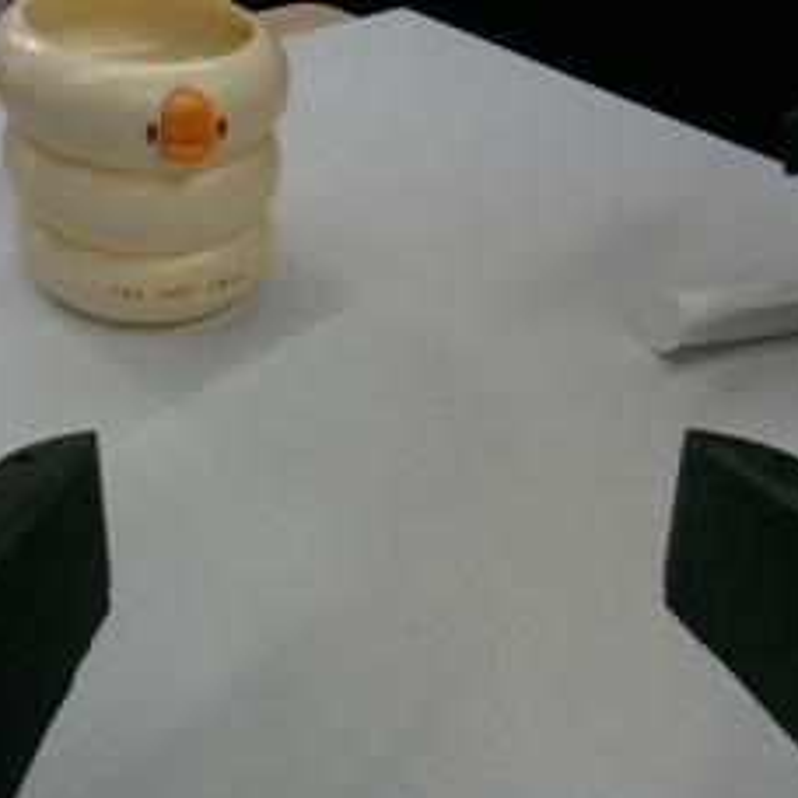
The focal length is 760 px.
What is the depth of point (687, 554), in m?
0.095
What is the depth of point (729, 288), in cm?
32.6
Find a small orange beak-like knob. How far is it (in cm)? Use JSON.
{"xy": [183, 124], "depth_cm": 23.7}
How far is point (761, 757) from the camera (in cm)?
20.6
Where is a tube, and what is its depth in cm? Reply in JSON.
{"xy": [736, 316], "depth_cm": 32.1}
